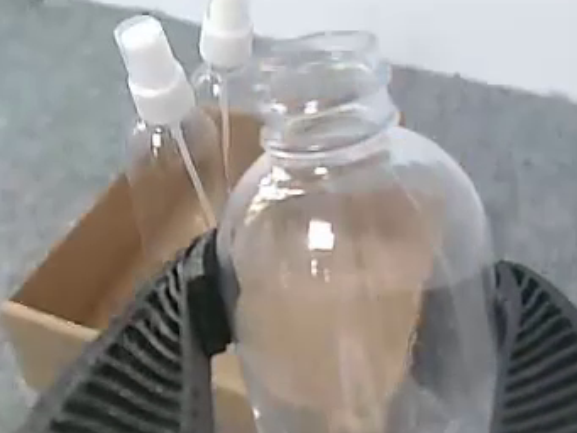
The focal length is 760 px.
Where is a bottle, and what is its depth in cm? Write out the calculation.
Location: (354, 246)
Edge pixels: (223, 280), (490, 270)
Size in pixels = sqrt((490 - 223)^2 + (280 - 270)^2) = 267 px
Physical size: about 4.1 cm
Depth = focal length * physical size / size in pixels = 760 * 4.1 / 267 = 11.7 cm
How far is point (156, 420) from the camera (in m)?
0.088
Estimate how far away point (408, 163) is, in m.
0.119
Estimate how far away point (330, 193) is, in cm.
11.5
